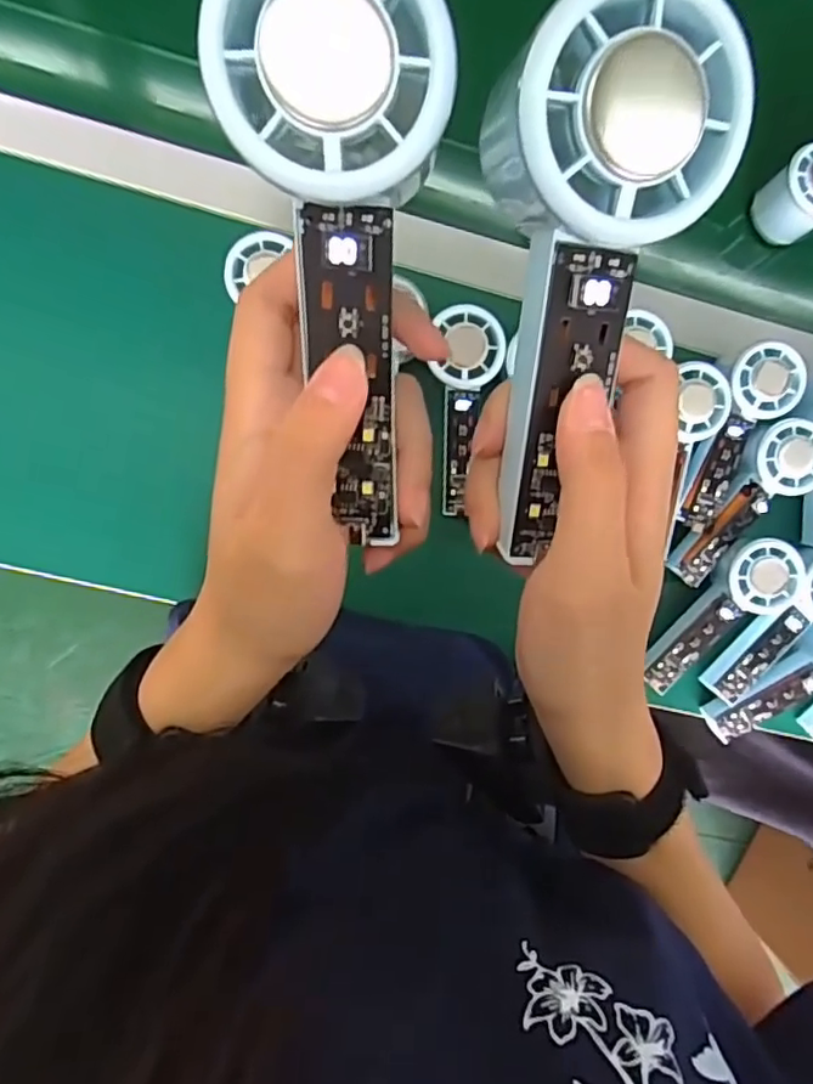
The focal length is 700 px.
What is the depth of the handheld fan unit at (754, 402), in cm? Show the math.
Opposite edges: (796, 350), (676, 519)
Real span ≈ 16.1 cm
Apparent span = sqrt((796 - 676)^2 + (519 - 350)^2) = 207 px
Distance = focal length * real span / apparent span = 700 * 16.1 / 207 = 54.4 cm
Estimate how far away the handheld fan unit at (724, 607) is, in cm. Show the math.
Opposite edges: (645, 668), (802, 555)
Real span ≈ 15.4 cm
Apparent span = sqrt((802 - 645)^2 + (668 - 555)^2) = 193 px
Distance = focal length * real span / apparent span = 700 * 15.4 / 193 = 55.9 cm
